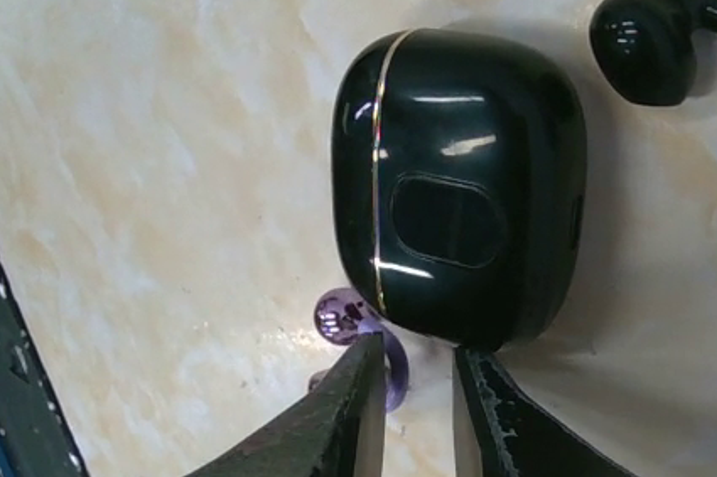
* **width of the glossy black oval charging case:** 4.3 centimetres
* **the glossy black oval charging case z distance from camera:** 11.3 centimetres
